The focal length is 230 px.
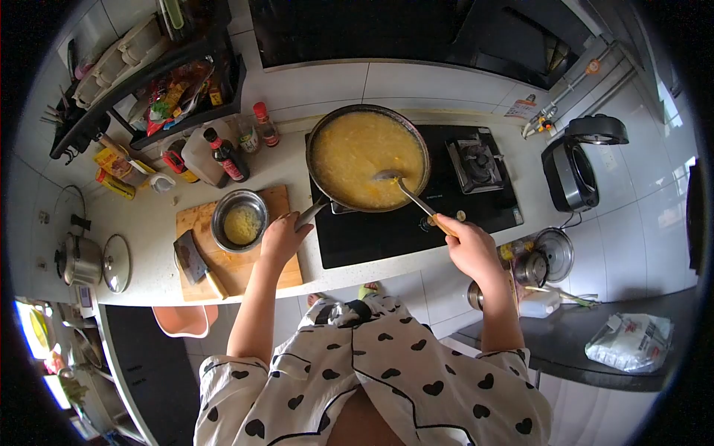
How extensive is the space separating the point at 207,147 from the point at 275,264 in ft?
1.252

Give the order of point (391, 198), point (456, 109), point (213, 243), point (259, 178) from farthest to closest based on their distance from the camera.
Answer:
1. point (456, 109)
2. point (259, 178)
3. point (213, 243)
4. point (391, 198)

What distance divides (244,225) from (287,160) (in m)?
0.250

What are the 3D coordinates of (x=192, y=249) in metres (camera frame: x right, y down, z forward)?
(-0.489, 0.098, 0.570)

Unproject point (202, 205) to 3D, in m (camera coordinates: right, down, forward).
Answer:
(-0.474, -0.036, 0.614)

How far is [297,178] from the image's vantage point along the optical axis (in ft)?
2.238

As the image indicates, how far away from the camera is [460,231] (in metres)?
0.334

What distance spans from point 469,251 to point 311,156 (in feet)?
1.355

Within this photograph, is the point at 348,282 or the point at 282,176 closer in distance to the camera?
the point at 348,282

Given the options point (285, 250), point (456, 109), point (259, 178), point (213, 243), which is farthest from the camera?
point (456, 109)

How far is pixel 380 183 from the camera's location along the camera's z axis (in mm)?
538

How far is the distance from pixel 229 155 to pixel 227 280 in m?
0.351

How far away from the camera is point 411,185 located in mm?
552

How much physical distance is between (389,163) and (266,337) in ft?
1.556

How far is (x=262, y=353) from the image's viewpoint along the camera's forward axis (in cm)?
30.4

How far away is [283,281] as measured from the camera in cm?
58.1

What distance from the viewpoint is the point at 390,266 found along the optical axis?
2.084 ft

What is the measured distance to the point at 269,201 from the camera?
657 mm

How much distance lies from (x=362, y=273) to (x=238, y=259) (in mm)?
359

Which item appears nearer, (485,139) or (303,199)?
(303,199)

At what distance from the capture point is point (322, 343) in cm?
31.9

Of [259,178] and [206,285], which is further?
[259,178]

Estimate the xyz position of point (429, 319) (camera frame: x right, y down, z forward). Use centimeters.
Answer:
(48.6, 63.8, 126.7)
